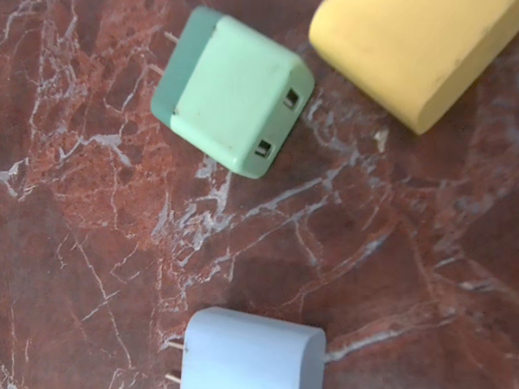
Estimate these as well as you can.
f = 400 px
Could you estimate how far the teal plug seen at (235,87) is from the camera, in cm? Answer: 13.2 cm.
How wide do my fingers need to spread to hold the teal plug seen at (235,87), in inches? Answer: 1.9 in.
